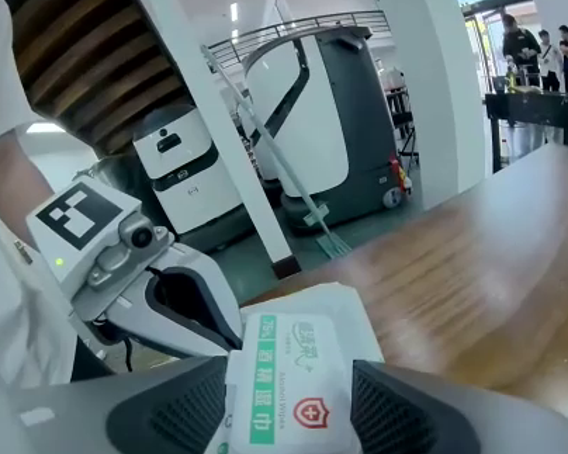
1. For this image, determine the depth of the point at (407, 245). Measure in millimetres. Format: JSON
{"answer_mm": 246}
2. Which lies at the greater depth: the point at (311, 264) or the point at (474, 366)? Format: JSON
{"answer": "point at (311, 264)"}
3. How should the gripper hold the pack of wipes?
Grip it gently by its sides so the soft pack isn't crushed.
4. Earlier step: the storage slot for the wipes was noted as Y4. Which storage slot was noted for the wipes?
Slot Y4
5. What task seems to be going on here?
Gripping a pack of alcohol wipes
6. Is the spot @ (287, 373) more in the foreground than the point at (435, 159)? Format: JSON
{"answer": true}
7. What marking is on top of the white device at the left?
A black and white square marker
